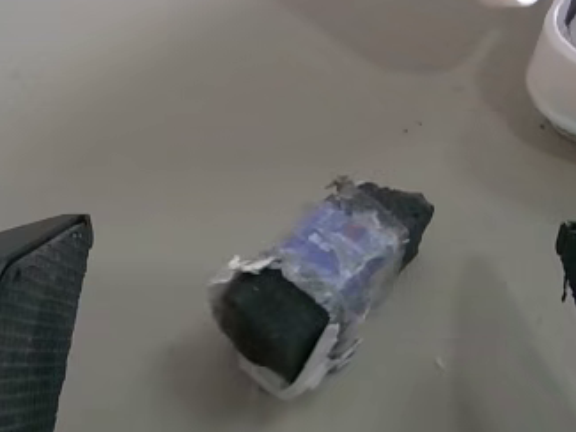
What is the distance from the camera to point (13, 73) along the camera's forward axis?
0.158m

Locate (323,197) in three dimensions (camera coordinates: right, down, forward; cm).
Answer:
(0.6, -0.3, 12.4)

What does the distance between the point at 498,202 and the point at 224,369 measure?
0.057 meters

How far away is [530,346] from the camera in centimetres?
10.6

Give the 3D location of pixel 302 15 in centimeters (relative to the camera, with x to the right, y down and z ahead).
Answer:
(0.3, -4.8, 16.4)

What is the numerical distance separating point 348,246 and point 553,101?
52mm

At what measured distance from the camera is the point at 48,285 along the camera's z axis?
0.276 ft

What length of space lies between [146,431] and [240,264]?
0.027 m

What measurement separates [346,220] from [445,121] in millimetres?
39

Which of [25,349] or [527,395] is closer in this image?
[25,349]

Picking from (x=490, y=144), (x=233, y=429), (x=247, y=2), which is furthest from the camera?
(x=247, y=2)

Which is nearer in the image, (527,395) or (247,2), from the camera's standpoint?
(527,395)

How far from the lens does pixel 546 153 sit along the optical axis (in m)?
0.132

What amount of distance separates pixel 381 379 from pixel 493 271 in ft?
0.089

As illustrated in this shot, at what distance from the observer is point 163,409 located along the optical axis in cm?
10.0

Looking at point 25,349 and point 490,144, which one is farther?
point 490,144

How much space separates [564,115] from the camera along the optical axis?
12.7 centimetres

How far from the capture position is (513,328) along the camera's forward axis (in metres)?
0.108

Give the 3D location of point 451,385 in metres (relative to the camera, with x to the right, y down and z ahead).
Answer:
(0.024, 0.025, 0.103)

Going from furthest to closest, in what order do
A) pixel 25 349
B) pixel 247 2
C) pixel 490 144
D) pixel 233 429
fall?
pixel 247 2, pixel 490 144, pixel 233 429, pixel 25 349

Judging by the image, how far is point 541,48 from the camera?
131 millimetres

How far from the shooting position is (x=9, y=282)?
0.073 m

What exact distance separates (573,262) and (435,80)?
0.186 feet
